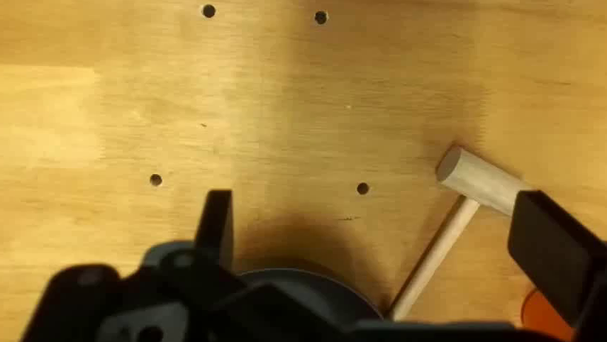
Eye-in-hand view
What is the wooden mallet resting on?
The mallet is resting on a wooden surface with small holes in it.
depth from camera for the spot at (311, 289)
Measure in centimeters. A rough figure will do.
Somewhere near 41 centimetres.
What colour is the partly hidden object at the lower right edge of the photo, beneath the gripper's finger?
The partly hidden object is orange.
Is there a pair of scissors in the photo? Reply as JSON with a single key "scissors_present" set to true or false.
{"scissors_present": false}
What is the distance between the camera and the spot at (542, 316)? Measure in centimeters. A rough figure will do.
That's 41 centimetres.
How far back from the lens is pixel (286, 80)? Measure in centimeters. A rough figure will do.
38 centimetres, roughly.
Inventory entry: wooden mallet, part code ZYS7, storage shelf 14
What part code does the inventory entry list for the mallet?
ZYS7
